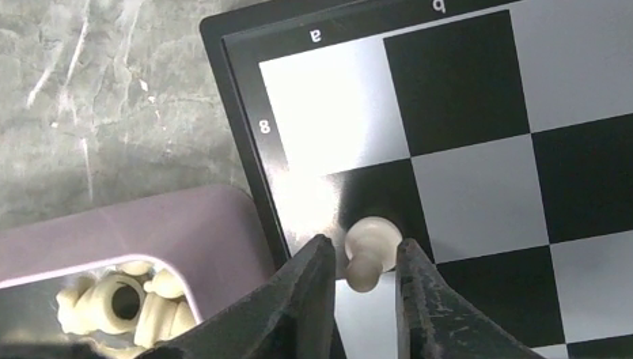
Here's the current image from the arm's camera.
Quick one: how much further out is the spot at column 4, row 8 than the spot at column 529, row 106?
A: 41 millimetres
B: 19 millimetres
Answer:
A
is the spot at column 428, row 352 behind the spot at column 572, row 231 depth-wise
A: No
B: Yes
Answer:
A
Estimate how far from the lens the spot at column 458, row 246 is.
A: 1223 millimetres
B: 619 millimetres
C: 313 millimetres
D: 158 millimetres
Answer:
D
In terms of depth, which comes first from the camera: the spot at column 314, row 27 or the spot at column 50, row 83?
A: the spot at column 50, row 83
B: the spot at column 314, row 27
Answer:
B
